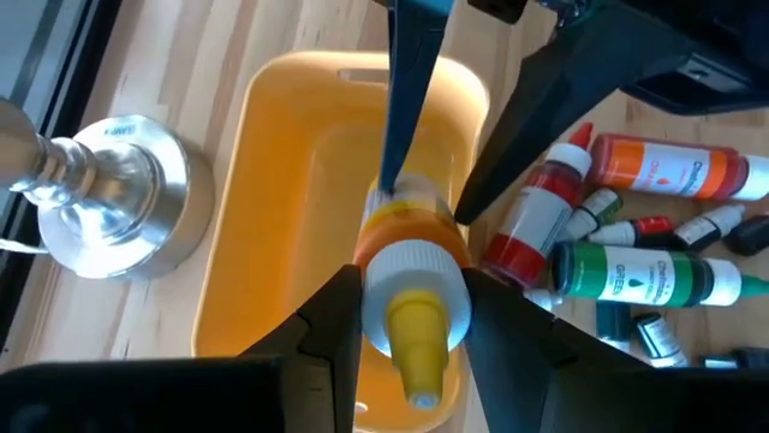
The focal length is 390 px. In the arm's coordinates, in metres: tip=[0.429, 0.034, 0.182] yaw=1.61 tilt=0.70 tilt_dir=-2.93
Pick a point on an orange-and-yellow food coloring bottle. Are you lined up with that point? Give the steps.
Orange-and-yellow food coloring bottle: at (410, 260)
Spot straight below the gripper: (423, 287)
Offset right in the picture ≈ -0.002 m
Offset up in the picture ≈ 0.004 m
Picture right, in the arm's axes = (cos(yaw), sin(yaw)) = (cos(1.61), sin(1.61)) = (-0.039, 0.999)
Picture up, in the arm's axes = (-sin(yaw), cos(yaw)) = (-0.999, -0.039)
Move = offset right × picture right + offset up × picture up = -0.002 × (-0.039, 0.999) + 0.004 × (-0.999, -0.039) = (-0.004, -0.002) m
Target = tip + move = (0.429, 0.034) + (-0.004, -0.002) = (0.425, 0.032) m
Length of the move = √((-0.004)² + (-0.002)²) = 0.004 m
Lined up (within 0.02 m)? 0.004 < 0.02, so yes
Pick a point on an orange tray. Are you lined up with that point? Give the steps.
Orange tray: at (282, 206)
Spot straight below the gripper: (423, 287)
Offset right in the picture ≈ -0.112 m
Offset up in the picture ≈ 0.087 m
Picture right, in the arm's axes = (cos(yaw), sin(yaw)) = (cos(1.61), sin(1.61)) = (-0.039, 0.999)
Picture up, in the arm's axes = (-sin(yaw), cos(yaw)) = (-0.999, -0.039)
Move = offset right × picture right + offset up × picture up = -0.112 × (-0.039, 0.999) + 0.087 × (-0.999, -0.039) = (-0.083, -0.115) m
Target = tip + move = (0.429, 0.034) + (-0.083, -0.115) = (0.346, -0.081) m
Length of the move = √((-0.083)² + (-0.115)²) = 0.142 m
Lined up (within 0.02 m)? 0.142 ≥ 0.02, so no
